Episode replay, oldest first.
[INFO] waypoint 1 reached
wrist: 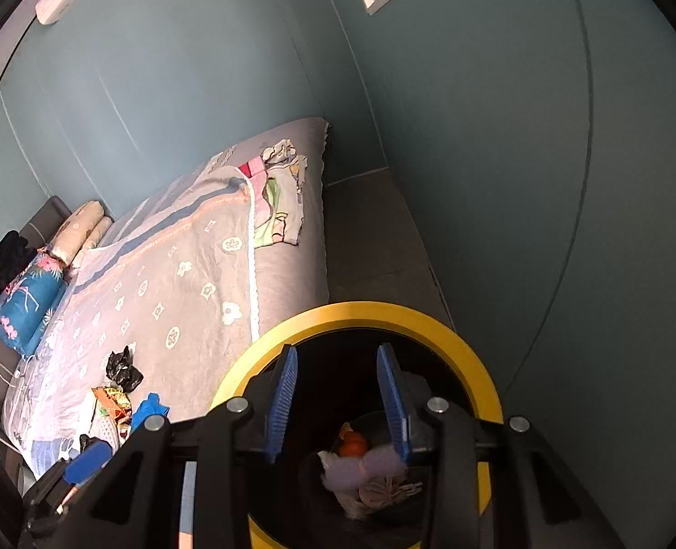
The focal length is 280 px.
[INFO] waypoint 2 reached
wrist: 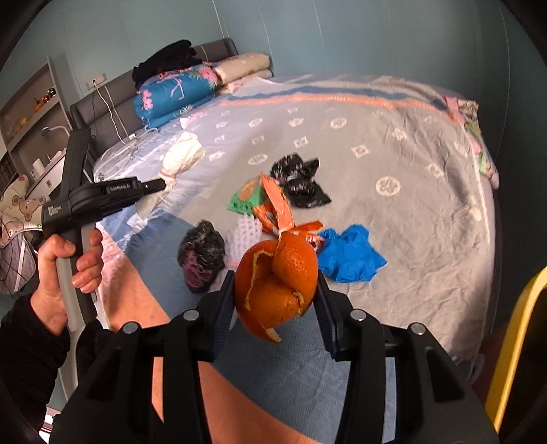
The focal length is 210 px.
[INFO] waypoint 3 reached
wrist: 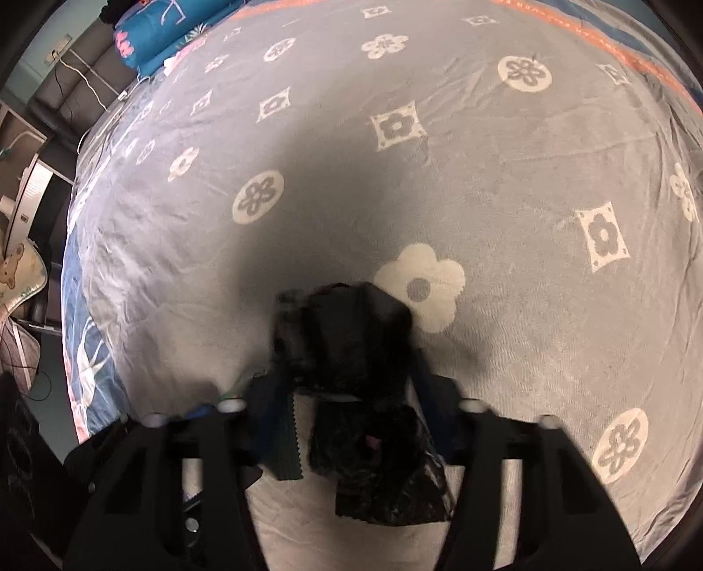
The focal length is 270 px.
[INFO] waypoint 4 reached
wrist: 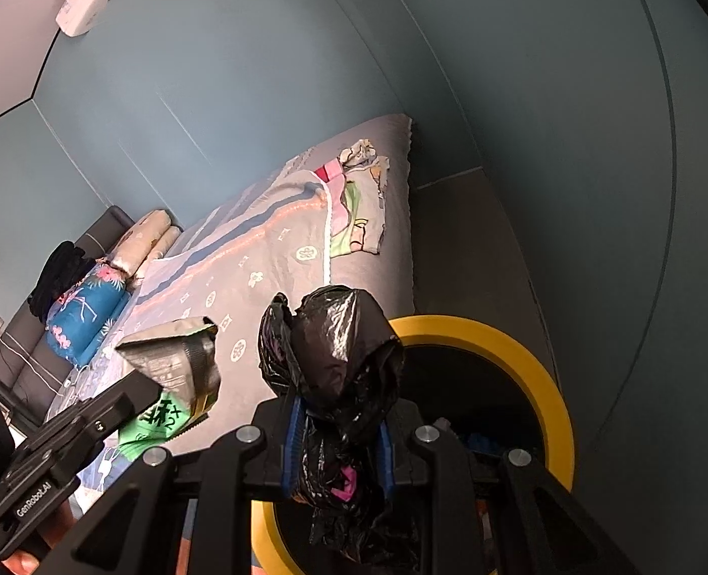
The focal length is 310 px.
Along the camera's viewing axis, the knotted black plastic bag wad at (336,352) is 94 mm out.
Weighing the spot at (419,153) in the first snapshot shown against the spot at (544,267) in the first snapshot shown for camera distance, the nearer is the spot at (544,267) in the first snapshot shown.
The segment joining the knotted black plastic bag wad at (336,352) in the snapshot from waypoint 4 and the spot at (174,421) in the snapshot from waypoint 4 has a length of 101 mm.
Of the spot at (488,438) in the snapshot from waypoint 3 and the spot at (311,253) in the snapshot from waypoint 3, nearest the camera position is the spot at (488,438) in the snapshot from waypoint 3.
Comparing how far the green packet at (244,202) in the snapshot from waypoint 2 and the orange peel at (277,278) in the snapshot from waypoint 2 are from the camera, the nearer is the orange peel.
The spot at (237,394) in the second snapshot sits 144 mm from the camera.
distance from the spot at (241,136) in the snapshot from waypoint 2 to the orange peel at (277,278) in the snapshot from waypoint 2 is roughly 579 mm
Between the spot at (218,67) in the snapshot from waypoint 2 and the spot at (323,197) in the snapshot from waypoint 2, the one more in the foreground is the spot at (323,197) in the snapshot from waypoint 2.
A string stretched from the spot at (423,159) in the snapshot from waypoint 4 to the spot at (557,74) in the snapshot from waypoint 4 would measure 1479 mm.
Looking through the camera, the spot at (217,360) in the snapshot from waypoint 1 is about 373 mm away.
